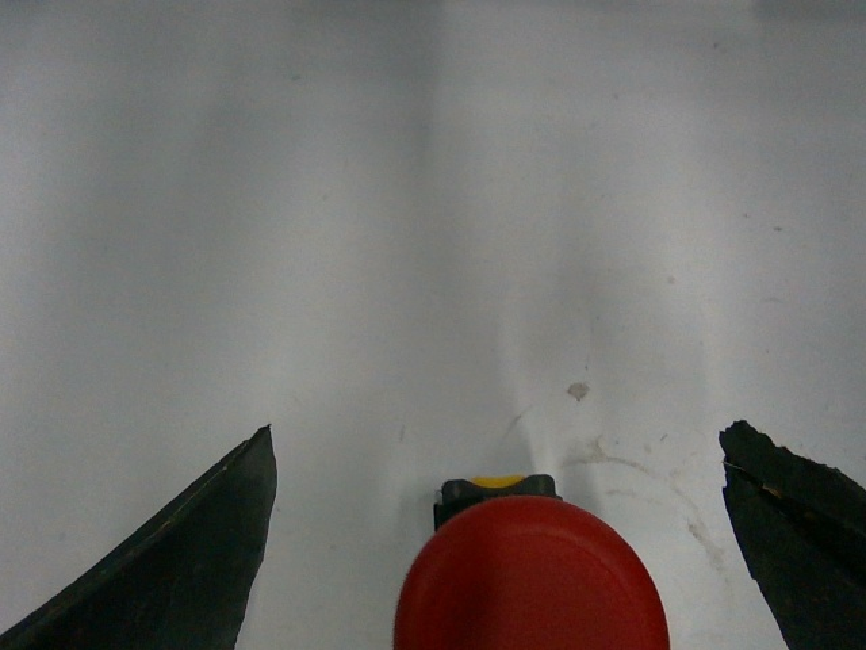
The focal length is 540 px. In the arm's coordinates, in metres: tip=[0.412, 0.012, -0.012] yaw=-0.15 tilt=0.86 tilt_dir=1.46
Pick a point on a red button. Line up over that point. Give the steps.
Red button: pixel (532, 577)
Going straight down, the gripper lands at: (492, 475)
Offset right in the picture ≈ 0.004 m
Offset up in the picture ≈ -0.018 m
Picture right, in the arm's axes = (cos(yaw), sin(yaw)) = (cos(-0.15), sin(-0.15)) = (0.989, -0.149)
Picture up, in the arm's axes = (-sin(yaw), cos(yaw)) = (0.149, 0.989)
Move = offset right · picture right + offset up · picture up = 0.004 · (0.989, -0.149) + (-0.018) · (0.149, 0.989) = (0.001, -0.018) m
Goal = tip + move = (0.412, 0.012) + (0.001, -0.018) = (0.413, -0.006) m
Distance to move = √(0.001² + (-0.018)²) = 0.018 m
Already lined up (within 0.02 m)? 0.018 < 0.02, so yes
